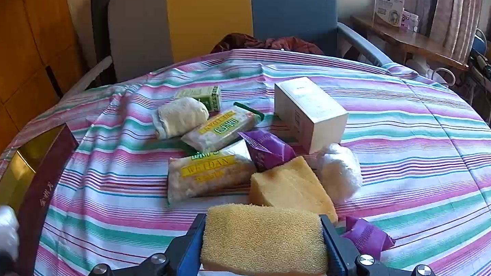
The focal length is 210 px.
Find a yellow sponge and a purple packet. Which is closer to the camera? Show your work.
Yellow sponge: at (246, 240), depth: about 9.9 cm
Purple packet: at (269, 152), depth: about 20.0 cm
Compare the depths: 9.9 < 20.0
Answer: yellow sponge
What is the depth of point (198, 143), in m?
0.243
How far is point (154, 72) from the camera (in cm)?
50.8
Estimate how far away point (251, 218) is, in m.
0.105
